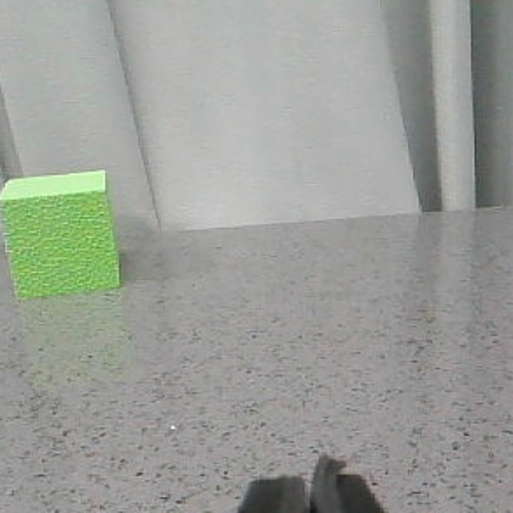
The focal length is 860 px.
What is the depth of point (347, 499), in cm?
11.0
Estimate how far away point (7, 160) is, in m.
0.631
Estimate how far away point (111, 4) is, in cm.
57.9
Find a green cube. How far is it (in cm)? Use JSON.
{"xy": [56, 219], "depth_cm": 49.3}
